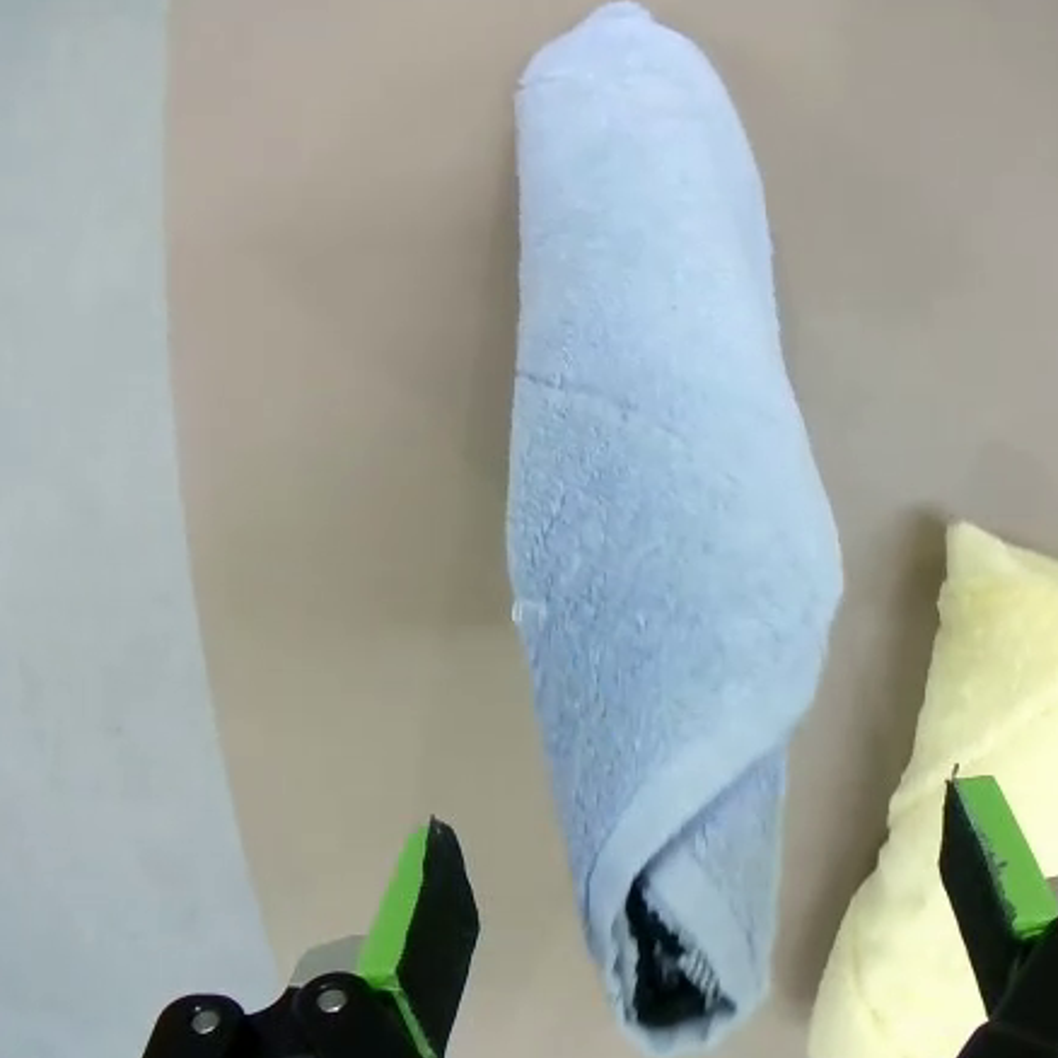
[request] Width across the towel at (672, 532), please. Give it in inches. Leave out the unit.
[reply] 2.4
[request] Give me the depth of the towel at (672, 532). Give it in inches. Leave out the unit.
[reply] 5.9
